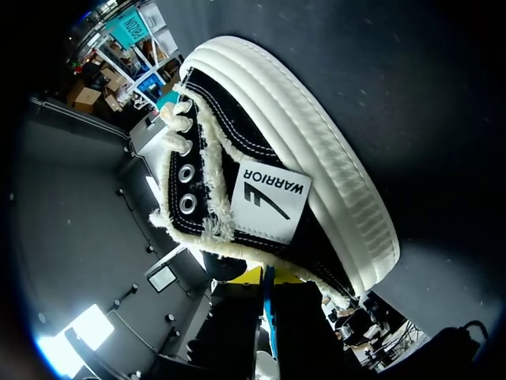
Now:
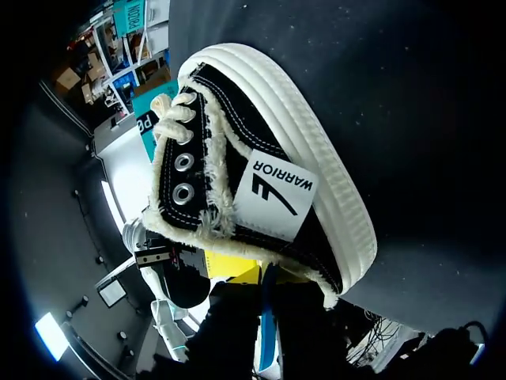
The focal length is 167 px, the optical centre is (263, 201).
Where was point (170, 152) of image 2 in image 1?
[174, 164]
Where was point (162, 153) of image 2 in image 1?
[168, 166]
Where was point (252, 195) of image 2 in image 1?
[246, 203]
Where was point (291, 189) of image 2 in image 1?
[281, 194]
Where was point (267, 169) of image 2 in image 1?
[257, 177]
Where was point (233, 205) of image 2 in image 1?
[230, 212]
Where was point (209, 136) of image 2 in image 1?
[205, 145]
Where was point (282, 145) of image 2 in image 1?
[272, 144]
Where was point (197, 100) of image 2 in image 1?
[192, 107]
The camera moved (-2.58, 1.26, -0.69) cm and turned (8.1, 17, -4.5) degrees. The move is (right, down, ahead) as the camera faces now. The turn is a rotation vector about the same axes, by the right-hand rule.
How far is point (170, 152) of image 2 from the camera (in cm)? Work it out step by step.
In image 1: (174, 164)
Lens distortion: too large to triangulate
Depth by eye ≈ 8.3 cm
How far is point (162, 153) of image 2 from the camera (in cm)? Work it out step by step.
In image 1: (168, 166)
Lens distortion: too large to triangulate
Depth by eye ≈ 8.2 cm
